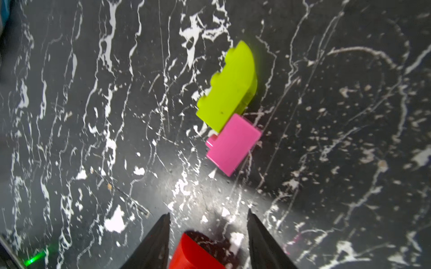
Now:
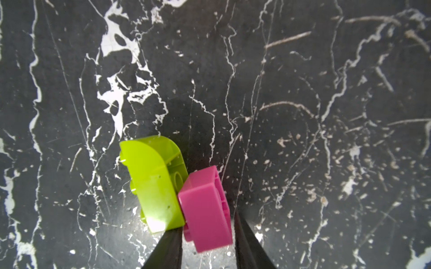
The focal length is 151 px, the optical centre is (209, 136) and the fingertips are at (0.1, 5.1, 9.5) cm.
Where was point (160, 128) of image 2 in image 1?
[223, 64]
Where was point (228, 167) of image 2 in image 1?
[279, 109]
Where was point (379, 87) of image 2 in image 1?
out of view
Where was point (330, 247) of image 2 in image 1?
[376, 218]
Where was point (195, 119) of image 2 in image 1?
[256, 58]
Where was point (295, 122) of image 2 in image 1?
[368, 71]
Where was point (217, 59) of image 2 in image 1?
[292, 0]
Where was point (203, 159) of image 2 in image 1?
[255, 97]
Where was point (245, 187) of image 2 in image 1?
[291, 131]
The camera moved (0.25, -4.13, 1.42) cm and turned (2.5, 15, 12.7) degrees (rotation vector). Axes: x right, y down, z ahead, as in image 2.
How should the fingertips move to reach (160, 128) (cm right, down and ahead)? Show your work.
In image 1: (223, 64)
Lens distortion: small, but non-square pixels can throw off triangulation
Estimated depth ≈ 10.7 cm
Right of the camera = (x − centre x) × depth / focal length = (160 − 209) × 10.7 / 151 = -3.5 cm
Down from the camera = (y − centre y) × depth / focal length = (128 − 136) × 10.7 / 151 = -0.6 cm
Offset = (right, down, depth) − fingertips = (-3.5, -0.6, 10.7) − (0.1, 5.1, 9.5) = (-3.6, -5.7, 1.2) cm
Between the fingers? no
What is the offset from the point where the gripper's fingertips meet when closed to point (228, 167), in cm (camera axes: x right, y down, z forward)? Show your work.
In image 1: (279, 109)
Lens distortion: small
Corrected for the turn = (279, 109) rotated by (-2.5, -15, -12.7) degrees = (229, 108)
Disparity in y = 108 − 167 = -59 px
Pixels from centre = 108 − 136 = -28 px
Depth = (focal length × move down − pixels from centre × move ahead) / disparity = (151 × (-4.13) − (-28) × 1.42) / (-59) = (-623.63 − (-39.76)) / (-59) = -583.87 / (-59) = 9.9 cm
Right of the camera = (x − centre x) × depth / focal length = (228 − 209) × 9.9 / 151 = 1.2 cm
Down from the camera = (y − centre y) × depth / focal length = (167 − 136) × 9.9 / 151 = 2.0 cm
Offset = (right, down, depth) − fingertips = (1.2, 2.0, 9.9) − (0.1, 5.1, 9.5) = (1.1, -3.1, 0.4) cm
Between the fingers? no
